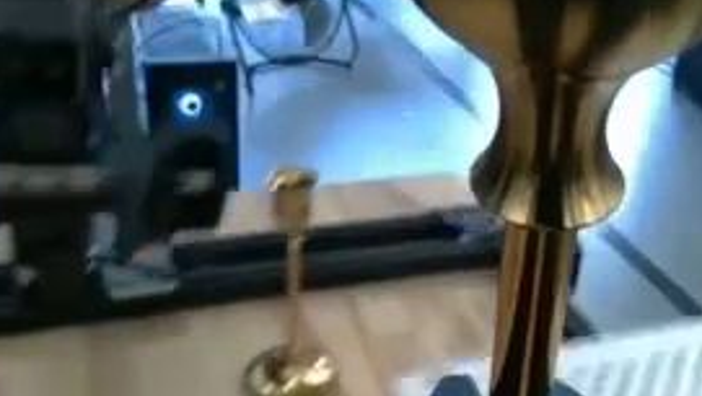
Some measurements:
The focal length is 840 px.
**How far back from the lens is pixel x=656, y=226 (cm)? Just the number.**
257.1

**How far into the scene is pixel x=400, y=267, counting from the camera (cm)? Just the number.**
72.2

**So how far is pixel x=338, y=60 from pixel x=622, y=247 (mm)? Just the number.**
1708

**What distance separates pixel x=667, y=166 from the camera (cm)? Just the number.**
296.8

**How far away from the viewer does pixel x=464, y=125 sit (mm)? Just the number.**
3215

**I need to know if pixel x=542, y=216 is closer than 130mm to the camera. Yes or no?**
yes

